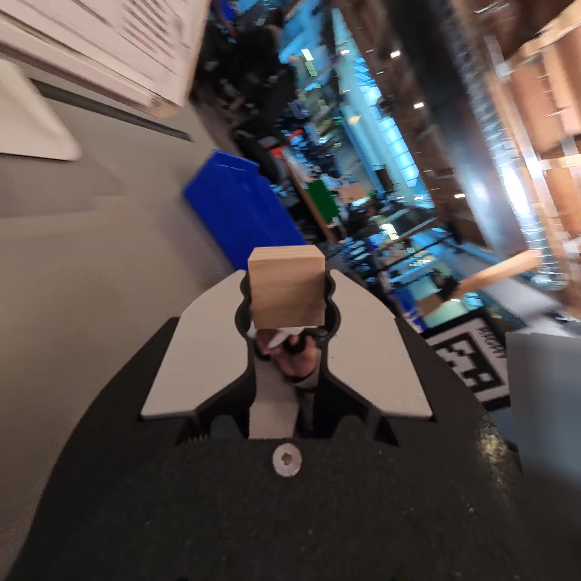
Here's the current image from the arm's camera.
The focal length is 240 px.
Question: Camera-wise, pixel 389,266 or pixel 6,208, which is closer?
Answer: Closer: pixel 6,208

Question: Quick one: depth of pixel 13,455?
Answer: Roughly 0.5 feet.

Question: What depth would a depth sensor at the camera report for pixel 531,309?
Answer: 13.3 feet, roughly.

Question: how far pixel 249,143 from pixel 501,290
Answer: About 17.0 feet.

Question: Depth ordering question: pixel 501,290 in front of pixel 219,259 relative to the camera? Return a boolean.
Answer: false

